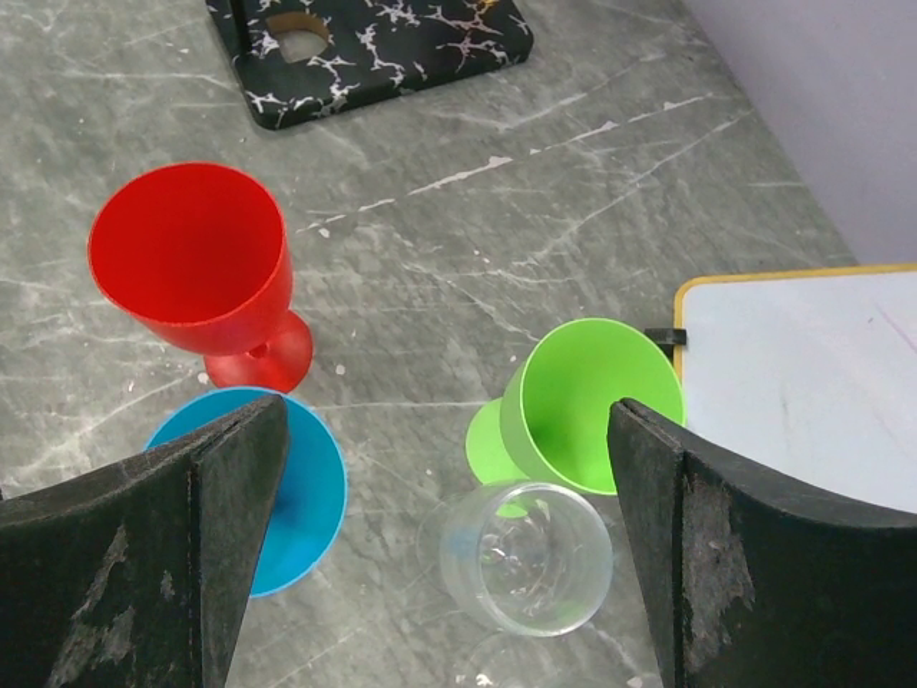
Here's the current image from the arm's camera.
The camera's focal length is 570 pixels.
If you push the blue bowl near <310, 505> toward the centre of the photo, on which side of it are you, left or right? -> left
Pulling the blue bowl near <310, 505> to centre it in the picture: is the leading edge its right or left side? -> right
